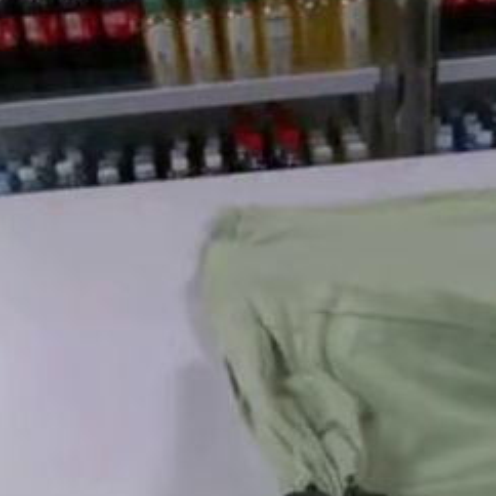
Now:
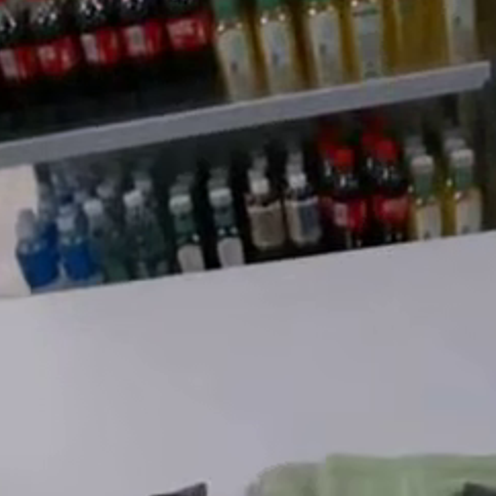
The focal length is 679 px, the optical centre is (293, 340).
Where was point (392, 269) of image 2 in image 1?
[262, 182]
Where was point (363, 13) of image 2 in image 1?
[275, 19]
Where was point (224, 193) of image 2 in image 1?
[148, 168]
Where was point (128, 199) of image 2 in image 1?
[59, 168]
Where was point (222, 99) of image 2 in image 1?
[149, 84]
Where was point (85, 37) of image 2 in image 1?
[26, 19]
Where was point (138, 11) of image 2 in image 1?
[76, 0]
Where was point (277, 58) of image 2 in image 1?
[199, 51]
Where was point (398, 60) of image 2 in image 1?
[303, 62]
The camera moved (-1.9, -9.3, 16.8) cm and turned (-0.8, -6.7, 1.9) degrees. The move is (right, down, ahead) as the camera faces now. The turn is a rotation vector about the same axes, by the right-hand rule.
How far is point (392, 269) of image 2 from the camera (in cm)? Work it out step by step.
Same point in image 1: (262, 182)
Lens distortion: small
Without the rotation = (262, 182) rotated by (0.8, 6.7, -1.9) degrees = (336, 172)
Disparity in y = 172 - 269 = -97 px
Pixels from centre = 172 - 340 = -168 px
Depth = (focal length · move down - pixels from centre · move ahead) / disparity = (679 · (-9.3) - (-168) · 16.8) / (-97) = (-6314.7 - (-2822.4)) / (-97) = -3492.3 / (-97) = 36.0 cm
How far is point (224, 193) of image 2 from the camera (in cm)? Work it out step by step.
Same point in image 1: (148, 168)
Lens distortion: small
Without the rotation = (148, 168) rotated by (0.8, 6.7, -1.9) degrees = (223, 165)
Disparity in y = 165 - 193 = -28 px
Pixels from centre = 165 - 340 = -175 px
Depth = (focal length · move down - pixels from centre · move ahead) / disparity = (679 · (-9.3) - (-175) · 16.8) / (-28) = (-6314.7 - (-2940)) / (-28) = -3374.7 / (-28) = 120.5 cm
